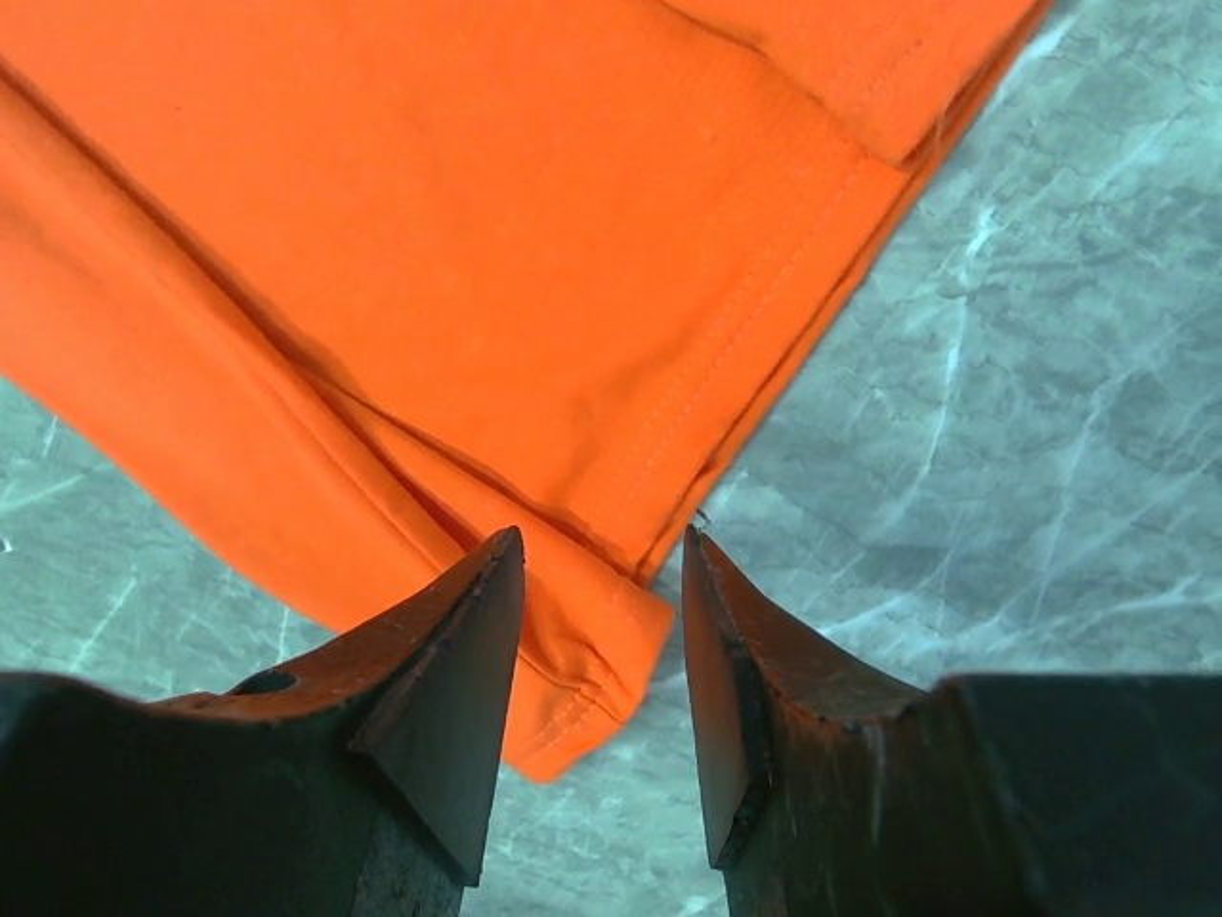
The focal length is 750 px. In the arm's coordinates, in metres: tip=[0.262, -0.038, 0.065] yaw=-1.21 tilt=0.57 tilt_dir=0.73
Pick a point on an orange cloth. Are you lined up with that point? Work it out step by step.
Orange cloth: at (392, 281)
Spot straight below the gripper: (652, 459)
Offset right in the picture ≈ -0.071 m
Offset up in the picture ≈ 0.044 m
Picture right, in the arm's axes = (cos(yaw), sin(yaw)) = (cos(-1.21), sin(-1.21)) = (0.353, -0.936)
Picture up, in the arm's axes = (-sin(yaw), cos(yaw)) = (0.936, 0.353)
Move = offset right × picture right + offset up × picture up = -0.071 × (0.353, -0.936) + 0.044 × (0.936, 0.353) = (0.016, 0.082) m
Goal = tip + move = (0.262, -0.038) + (0.016, 0.082) = (0.278, 0.044) m
Length of the move = √(0.016² + 0.082²) = 0.084 m
Lined up (within 0.02 m)? 0.084 ≥ 0.02, so no
